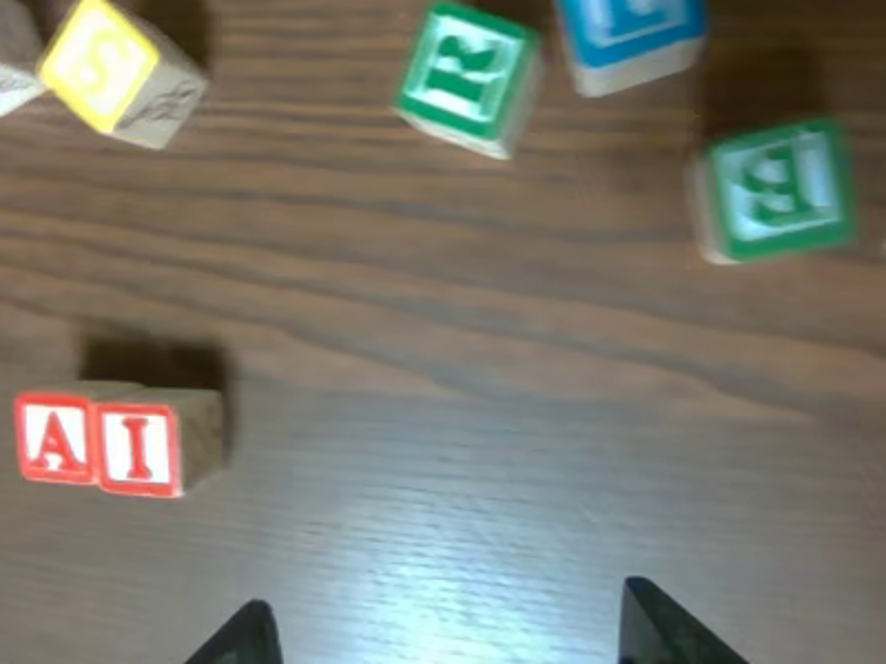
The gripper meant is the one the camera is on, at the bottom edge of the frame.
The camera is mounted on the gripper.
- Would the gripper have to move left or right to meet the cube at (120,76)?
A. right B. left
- B
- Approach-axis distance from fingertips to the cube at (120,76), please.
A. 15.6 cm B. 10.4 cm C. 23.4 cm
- A
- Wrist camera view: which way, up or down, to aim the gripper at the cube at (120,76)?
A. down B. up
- B
